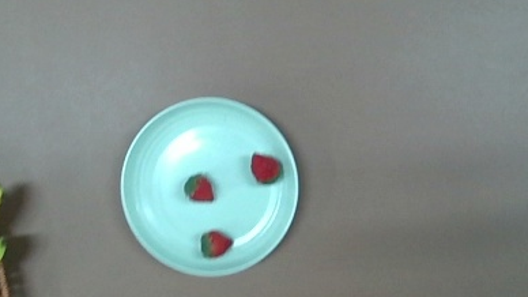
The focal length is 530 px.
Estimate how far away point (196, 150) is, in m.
0.605
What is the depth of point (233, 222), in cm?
61.1
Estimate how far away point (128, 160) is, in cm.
59.1
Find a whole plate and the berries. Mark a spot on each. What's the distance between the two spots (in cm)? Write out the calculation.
Whole plate: at (161, 145), depth ≈ 60.3 cm
Berries: at (199, 187), depth ≈ 58.5 cm
Offset across the image ≈ 6.6 cm
Depth offset = 60.3 - 58.5 = 1.8 cm
Total distance = √(offset across the image² + depth offset²) = √(6.6² + 1.8²) = 6.8 cm
